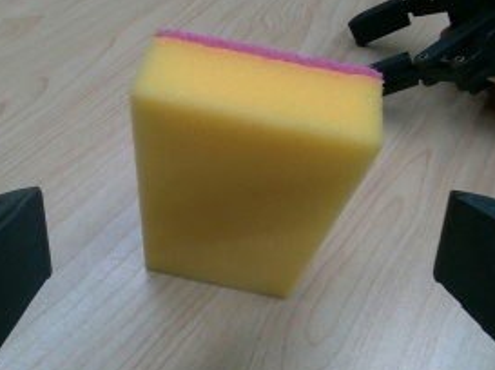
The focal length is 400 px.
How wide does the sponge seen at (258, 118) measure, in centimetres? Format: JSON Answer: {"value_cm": 7}
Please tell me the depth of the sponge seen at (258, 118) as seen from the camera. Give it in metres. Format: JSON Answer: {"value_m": 0.10}
